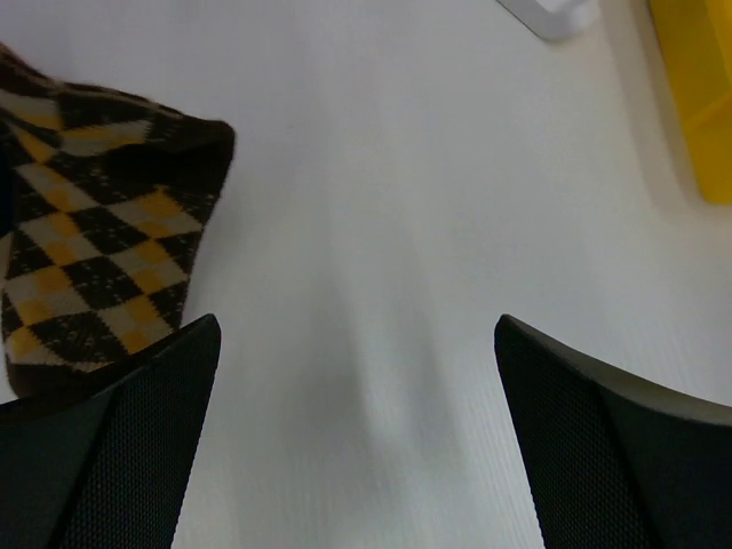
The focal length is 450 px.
From the lens, the point at (319, 248) is about 10 inches away.
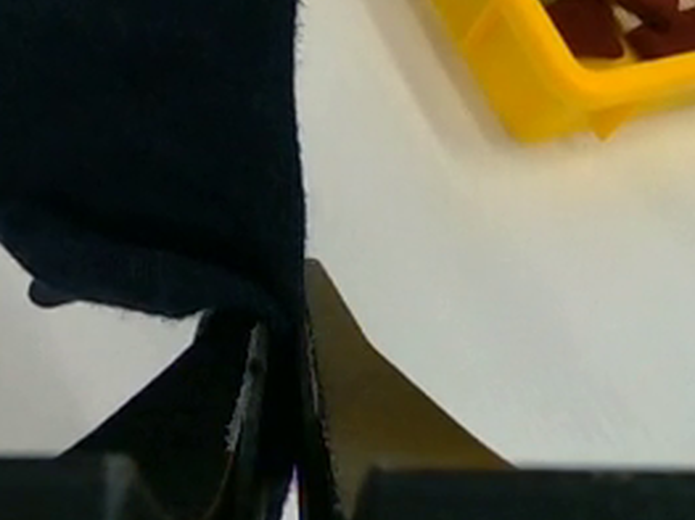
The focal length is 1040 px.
From the lens, the point at (210, 360) is about 4 inches away.
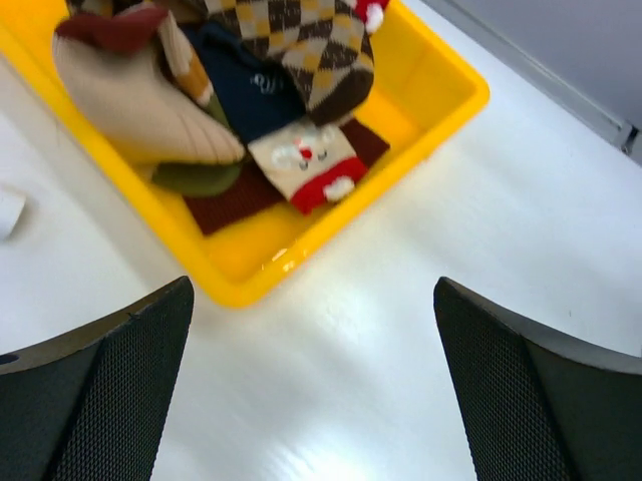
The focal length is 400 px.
From the lens, the point at (468, 432) is about 5 inches away.
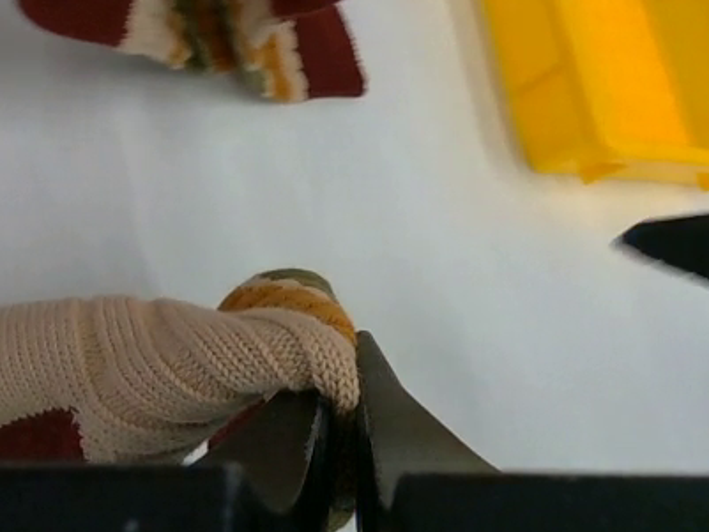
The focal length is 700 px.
From the lens, the point at (393, 75) is about 15 inches away.
